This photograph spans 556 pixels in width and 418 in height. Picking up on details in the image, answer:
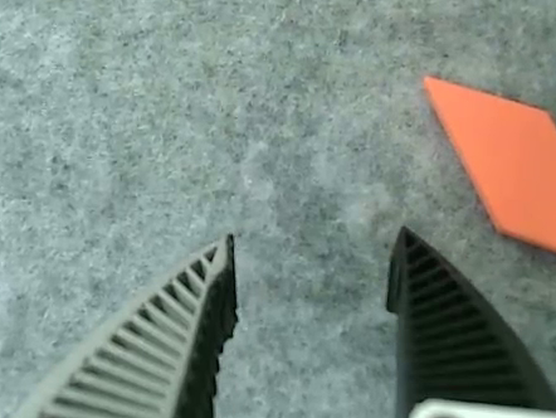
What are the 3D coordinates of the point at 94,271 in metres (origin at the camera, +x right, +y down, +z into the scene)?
(-0.056, 0.019, 0.178)

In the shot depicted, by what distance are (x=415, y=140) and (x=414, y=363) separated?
8.9cm

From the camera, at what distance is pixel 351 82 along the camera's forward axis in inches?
6.82

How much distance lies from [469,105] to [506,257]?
44mm

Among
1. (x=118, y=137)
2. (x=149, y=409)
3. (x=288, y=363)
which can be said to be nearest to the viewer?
(x=149, y=409)

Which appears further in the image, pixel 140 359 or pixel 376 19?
pixel 376 19

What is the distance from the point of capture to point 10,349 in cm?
17.9

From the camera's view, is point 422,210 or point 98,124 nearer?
point 422,210

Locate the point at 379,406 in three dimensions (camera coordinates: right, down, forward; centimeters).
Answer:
(2.8, 5.4, 15.7)

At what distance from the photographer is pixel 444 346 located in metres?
0.095

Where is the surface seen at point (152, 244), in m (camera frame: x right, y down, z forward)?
(-0.038, 0.011, 0.176)

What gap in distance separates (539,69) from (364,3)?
0.186 feet

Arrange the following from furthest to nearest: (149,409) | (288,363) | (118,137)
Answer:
(118,137)
(288,363)
(149,409)

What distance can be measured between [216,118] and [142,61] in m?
0.033

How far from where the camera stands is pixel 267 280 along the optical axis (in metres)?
0.168

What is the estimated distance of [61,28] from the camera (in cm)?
19.4

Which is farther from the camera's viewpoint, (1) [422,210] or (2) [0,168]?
(2) [0,168]

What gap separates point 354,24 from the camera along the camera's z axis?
6.94 inches

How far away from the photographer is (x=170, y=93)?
0.183m

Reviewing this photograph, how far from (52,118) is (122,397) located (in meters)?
0.130

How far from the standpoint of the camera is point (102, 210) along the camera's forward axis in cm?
18.0

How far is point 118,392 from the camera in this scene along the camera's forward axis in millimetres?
85

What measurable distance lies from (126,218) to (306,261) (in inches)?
2.28
